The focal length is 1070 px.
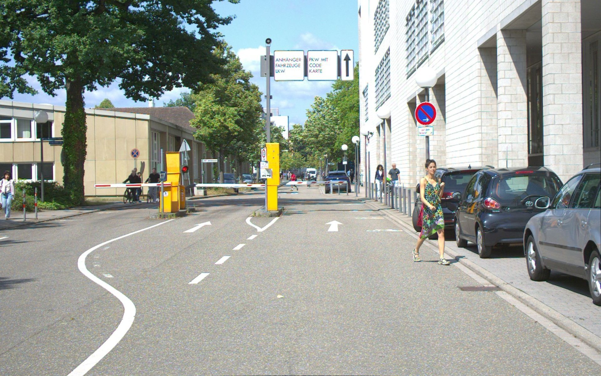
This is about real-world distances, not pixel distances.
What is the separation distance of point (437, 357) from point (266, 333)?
6.11 ft

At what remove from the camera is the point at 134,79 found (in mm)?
52322

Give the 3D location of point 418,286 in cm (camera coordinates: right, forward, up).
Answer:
(158, 1412, -133)

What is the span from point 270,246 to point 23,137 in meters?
46.8

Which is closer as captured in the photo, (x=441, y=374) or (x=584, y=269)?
(x=441, y=374)

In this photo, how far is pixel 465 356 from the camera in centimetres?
884

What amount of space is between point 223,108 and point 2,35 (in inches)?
1377

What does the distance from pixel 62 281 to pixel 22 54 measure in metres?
35.9

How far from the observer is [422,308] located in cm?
1186

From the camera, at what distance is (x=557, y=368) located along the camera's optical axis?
8.30m

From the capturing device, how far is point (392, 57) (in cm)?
7265

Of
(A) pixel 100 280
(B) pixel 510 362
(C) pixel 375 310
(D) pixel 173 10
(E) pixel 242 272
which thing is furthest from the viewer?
(D) pixel 173 10

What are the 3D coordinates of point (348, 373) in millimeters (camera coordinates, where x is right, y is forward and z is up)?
(378, 8061, -1412)

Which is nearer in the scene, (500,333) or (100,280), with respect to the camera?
(500,333)

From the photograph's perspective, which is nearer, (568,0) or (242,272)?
(242,272)

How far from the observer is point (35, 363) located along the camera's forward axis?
8427 millimetres

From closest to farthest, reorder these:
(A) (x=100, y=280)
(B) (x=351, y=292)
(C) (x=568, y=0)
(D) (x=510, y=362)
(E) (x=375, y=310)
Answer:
1. (D) (x=510, y=362)
2. (E) (x=375, y=310)
3. (B) (x=351, y=292)
4. (A) (x=100, y=280)
5. (C) (x=568, y=0)

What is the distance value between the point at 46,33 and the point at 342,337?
3338 cm

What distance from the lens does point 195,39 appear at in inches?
1897

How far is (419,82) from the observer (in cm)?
5151

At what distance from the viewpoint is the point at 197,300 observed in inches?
491

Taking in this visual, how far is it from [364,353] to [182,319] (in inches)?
106

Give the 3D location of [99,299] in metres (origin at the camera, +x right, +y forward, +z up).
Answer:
(-2.34, 12.65, -1.34)
